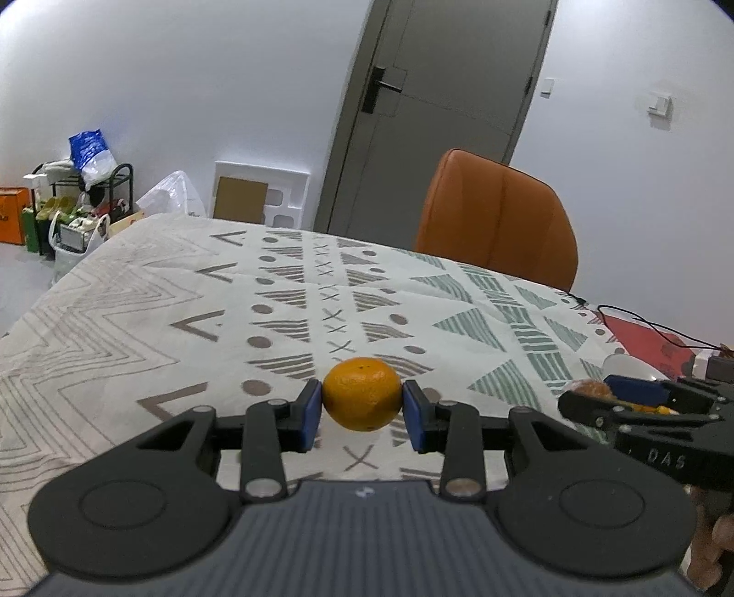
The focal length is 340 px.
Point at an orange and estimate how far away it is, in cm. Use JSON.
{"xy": [360, 392], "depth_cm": 13.7}
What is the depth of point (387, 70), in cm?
125.7
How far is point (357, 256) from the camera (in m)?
0.415
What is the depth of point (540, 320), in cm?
40.0
